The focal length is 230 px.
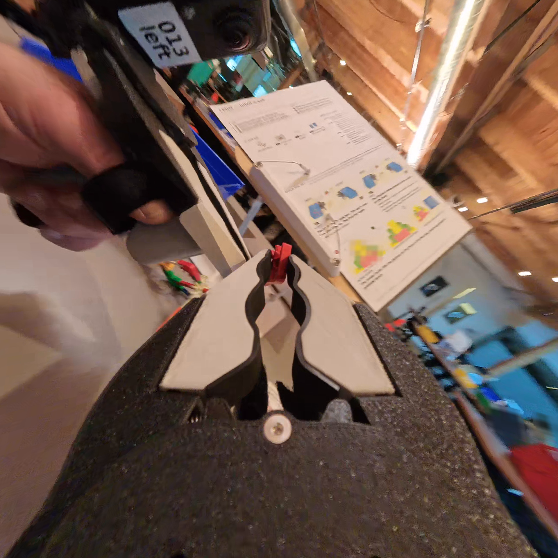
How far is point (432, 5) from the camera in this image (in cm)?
263.0

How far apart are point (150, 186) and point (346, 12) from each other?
6.036 m

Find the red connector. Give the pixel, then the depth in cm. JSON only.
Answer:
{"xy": [278, 264], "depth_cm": 13.6}

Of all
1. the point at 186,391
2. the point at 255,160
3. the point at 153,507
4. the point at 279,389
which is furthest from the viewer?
the point at 255,160

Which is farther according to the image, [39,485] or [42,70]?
[39,485]

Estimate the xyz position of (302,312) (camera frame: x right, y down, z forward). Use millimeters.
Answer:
(10, 14, 100)

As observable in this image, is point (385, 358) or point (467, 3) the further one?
point (467, 3)

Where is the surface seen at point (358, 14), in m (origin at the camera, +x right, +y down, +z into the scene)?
(1.324, -4.408, 3.900)

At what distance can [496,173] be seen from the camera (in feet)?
14.285

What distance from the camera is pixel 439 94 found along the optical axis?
287.3 centimetres

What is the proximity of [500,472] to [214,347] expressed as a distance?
246.9 centimetres

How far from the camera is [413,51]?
363.3 centimetres

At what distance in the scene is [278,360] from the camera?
39.0cm

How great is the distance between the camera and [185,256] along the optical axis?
0.465ft

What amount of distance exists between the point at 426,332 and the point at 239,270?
4.550 metres

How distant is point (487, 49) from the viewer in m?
1.626

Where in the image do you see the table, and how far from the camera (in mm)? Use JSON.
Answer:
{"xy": [75, 302], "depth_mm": 218}

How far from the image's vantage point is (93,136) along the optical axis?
0.360 ft

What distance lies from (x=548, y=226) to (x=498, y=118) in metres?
2.315
